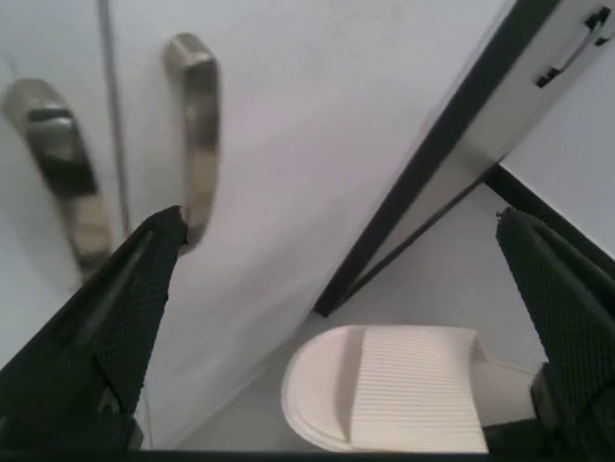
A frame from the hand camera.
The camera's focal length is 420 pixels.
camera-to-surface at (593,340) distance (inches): 3
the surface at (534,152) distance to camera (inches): 35
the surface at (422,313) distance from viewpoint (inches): 33
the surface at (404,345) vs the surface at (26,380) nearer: surface at (26,380)
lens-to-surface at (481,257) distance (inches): 38
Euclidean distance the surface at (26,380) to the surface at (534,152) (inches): 40
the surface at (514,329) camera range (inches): 37
